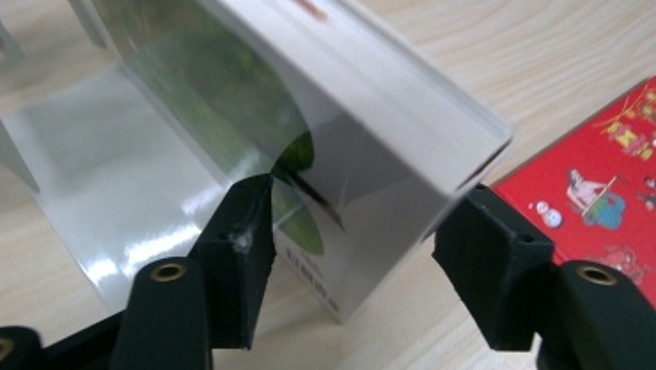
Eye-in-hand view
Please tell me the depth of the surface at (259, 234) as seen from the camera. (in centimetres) 8.1 centimetres
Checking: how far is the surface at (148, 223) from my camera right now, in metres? 0.173 metres
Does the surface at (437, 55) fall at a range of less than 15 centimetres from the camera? No
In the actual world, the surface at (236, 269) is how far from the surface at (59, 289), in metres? 0.130 metres
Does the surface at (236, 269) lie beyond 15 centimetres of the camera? No
